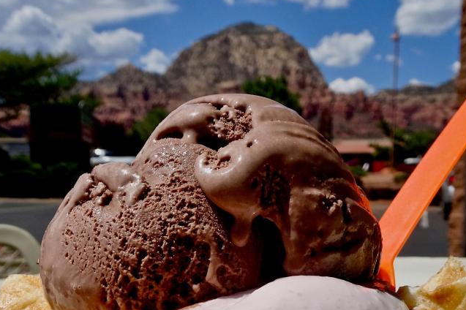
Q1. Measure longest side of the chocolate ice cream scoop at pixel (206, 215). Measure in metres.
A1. I'd guess 0.083 meters.

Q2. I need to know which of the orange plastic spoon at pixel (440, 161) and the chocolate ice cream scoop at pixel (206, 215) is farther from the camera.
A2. The orange plastic spoon is deeper.

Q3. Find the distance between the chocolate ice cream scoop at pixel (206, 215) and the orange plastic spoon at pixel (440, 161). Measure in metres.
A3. I'd say 0.083 meters.

